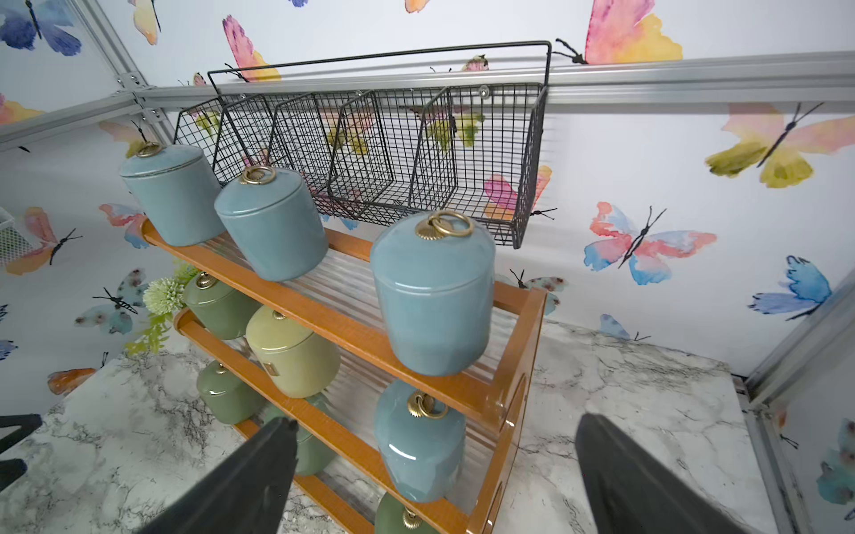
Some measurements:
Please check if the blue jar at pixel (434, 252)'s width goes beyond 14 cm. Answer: no
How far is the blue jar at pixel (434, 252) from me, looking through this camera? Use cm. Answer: 16
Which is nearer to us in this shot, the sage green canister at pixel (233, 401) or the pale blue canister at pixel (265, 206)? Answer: pale blue canister
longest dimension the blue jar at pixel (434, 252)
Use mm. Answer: 93
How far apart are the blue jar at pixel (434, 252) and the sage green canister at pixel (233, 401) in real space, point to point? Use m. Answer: 0.45
